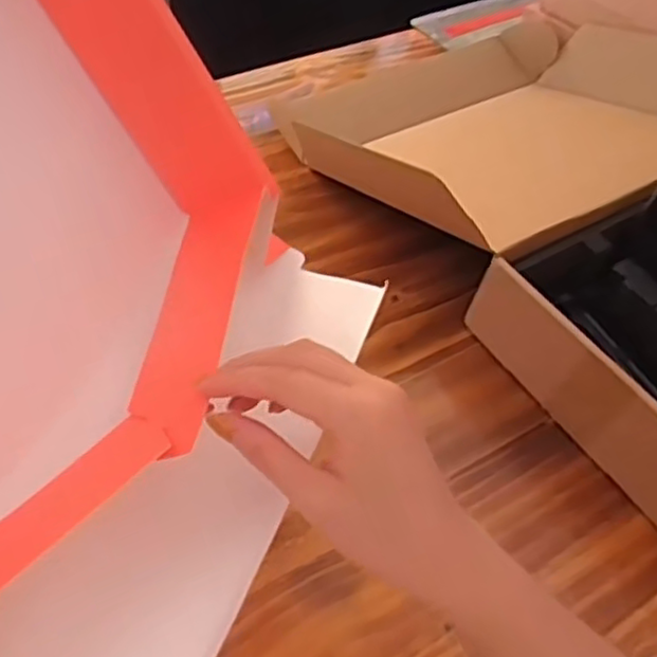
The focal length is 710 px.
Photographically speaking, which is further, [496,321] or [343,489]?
[496,321]

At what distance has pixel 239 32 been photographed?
84.21 inches

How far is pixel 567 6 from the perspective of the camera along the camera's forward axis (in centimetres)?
84.1

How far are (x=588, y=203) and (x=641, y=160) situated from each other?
0.234 ft

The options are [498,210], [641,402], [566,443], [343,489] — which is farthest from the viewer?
[498,210]

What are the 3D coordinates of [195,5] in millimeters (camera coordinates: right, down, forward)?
(-401, -976, 2012)

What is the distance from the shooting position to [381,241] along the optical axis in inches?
26.14

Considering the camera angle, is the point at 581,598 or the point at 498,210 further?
the point at 498,210

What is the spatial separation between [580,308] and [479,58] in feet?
1.313

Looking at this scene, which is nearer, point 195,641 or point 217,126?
point 195,641

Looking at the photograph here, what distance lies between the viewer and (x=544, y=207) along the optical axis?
24.51 inches

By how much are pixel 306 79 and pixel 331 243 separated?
276mm

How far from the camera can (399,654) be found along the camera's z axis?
46.6 cm

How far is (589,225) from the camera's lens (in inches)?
23.72

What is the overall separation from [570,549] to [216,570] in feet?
1.001

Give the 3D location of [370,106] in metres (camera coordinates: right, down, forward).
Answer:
(0.048, -0.262, 0.821)

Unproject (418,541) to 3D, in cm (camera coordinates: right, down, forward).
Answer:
(3.4, 8.4, 29.9)

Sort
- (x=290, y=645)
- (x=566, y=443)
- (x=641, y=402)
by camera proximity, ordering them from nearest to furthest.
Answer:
(x=290, y=645) < (x=641, y=402) < (x=566, y=443)

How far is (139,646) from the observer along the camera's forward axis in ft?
0.963

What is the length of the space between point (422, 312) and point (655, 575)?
0.814ft

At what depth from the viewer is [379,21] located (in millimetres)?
2152

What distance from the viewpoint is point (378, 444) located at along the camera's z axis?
296 mm

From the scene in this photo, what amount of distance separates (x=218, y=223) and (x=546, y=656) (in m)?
0.266
